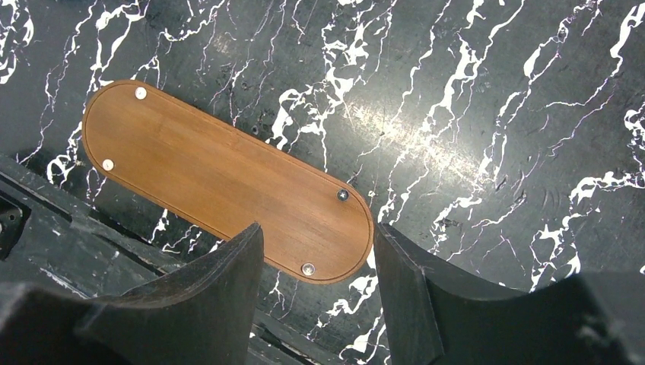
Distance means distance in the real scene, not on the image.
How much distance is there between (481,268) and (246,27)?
32.9 cm

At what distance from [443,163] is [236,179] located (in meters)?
0.196

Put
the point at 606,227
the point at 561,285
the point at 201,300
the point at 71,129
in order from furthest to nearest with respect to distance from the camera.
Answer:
the point at 71,129 → the point at 606,227 → the point at 201,300 → the point at 561,285

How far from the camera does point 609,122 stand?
11.60 inches

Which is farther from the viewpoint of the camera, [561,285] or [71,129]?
[71,129]

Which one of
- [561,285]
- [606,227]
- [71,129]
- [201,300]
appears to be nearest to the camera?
[561,285]

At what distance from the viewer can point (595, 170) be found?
0.979 feet

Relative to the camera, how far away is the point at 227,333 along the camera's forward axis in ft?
0.303

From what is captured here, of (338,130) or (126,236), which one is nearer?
(338,130)

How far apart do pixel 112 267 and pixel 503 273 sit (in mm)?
410

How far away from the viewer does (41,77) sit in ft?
1.168

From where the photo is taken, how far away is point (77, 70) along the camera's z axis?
35.1 cm

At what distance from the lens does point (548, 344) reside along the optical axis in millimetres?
40

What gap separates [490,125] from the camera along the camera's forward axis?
30.7 centimetres

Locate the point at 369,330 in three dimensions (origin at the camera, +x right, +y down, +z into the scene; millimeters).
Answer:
(47, 146, 332)

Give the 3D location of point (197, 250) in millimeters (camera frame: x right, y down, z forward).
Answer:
(-133, 68, 348)

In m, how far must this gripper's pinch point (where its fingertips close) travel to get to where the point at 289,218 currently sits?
0.159

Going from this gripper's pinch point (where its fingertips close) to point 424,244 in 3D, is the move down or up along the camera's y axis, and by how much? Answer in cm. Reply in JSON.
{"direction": "down", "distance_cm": 3.9}

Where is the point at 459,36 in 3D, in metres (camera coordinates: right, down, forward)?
(0.127, -0.139, 0.305)

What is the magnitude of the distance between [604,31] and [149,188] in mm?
443

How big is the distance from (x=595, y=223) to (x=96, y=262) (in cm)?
51.1

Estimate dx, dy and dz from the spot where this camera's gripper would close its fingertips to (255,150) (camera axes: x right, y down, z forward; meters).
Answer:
(-0.055, -0.050, 0.157)

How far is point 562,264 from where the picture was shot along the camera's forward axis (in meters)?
0.307

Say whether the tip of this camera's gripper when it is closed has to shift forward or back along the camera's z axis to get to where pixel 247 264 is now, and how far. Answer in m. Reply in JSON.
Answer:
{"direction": "back", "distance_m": 0.032}

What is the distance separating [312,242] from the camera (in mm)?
305

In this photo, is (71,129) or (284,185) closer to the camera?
(284,185)

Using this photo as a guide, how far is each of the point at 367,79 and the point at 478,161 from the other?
5.16 inches
